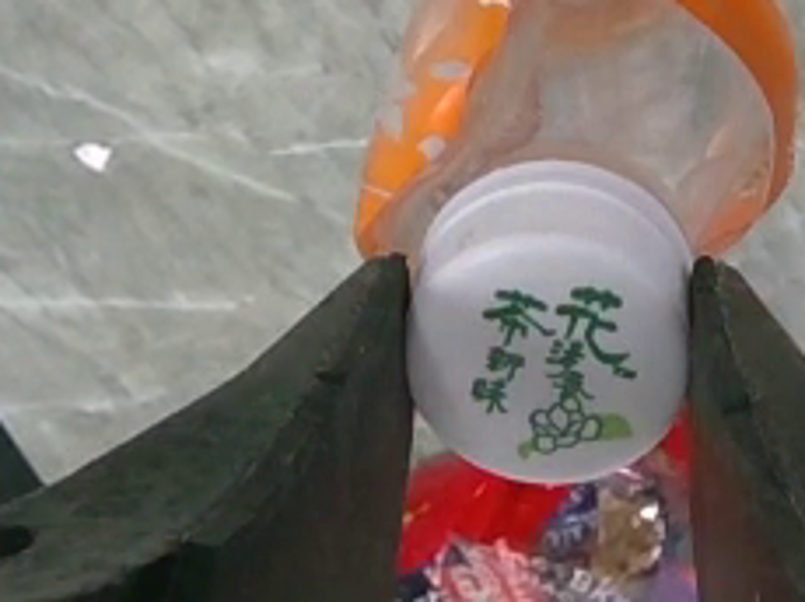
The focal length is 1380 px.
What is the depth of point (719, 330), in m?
0.12
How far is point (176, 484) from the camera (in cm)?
8.5
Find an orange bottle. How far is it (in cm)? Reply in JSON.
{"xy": [589, 117], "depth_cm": 15.9}
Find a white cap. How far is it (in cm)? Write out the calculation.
Pixel: (551, 271)
Opposite edges: (544, 481), (555, 163)
Size in the image = sqrt((555 - 544)**2 + (481 - 163)**2) = 318 px
Real size ~ 3.4 cm
Distance = focal length * real size / size in the image = 1380 * 3.4 / 318 = 14.8 cm
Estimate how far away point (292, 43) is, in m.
0.36
